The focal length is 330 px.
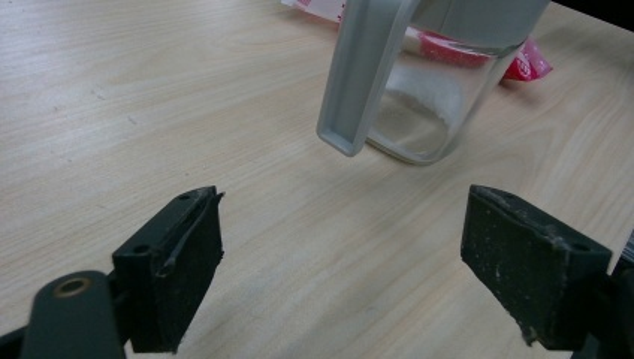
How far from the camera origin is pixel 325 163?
0.166 meters

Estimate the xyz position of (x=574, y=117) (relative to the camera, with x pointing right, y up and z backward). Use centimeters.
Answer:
(19.1, 4.6, -23.8)

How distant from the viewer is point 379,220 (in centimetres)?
14.7

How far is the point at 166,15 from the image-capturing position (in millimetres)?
249

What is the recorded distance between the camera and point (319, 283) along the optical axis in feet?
0.401

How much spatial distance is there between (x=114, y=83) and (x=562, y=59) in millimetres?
382

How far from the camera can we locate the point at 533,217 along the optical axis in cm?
7.2

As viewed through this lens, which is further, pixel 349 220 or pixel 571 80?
pixel 571 80

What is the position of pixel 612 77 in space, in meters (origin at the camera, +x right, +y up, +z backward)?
(0.273, 0.095, -0.298)

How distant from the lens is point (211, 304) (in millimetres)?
111

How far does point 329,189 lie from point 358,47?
6.4 centimetres

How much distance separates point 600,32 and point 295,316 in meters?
0.497

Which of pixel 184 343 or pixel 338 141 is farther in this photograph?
pixel 338 141

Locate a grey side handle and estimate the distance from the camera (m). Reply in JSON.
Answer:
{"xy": [364, 74], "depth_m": 0.128}

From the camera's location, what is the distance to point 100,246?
11.9cm

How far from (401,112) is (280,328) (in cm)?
14.9

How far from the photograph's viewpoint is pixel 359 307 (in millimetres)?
118

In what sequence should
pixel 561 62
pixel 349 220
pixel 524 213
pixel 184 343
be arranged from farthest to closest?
pixel 561 62 > pixel 349 220 > pixel 184 343 > pixel 524 213
